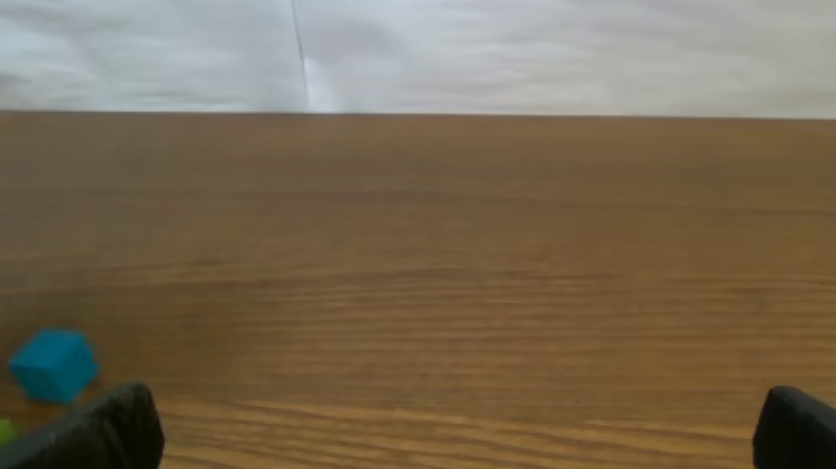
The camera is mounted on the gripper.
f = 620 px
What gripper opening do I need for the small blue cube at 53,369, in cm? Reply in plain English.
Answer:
Side to side, the width of the small blue cube at 53,369 is about 4.0 cm.
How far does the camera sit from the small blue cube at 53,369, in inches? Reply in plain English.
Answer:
The depth of the small blue cube at 53,369 is 12.6 in.
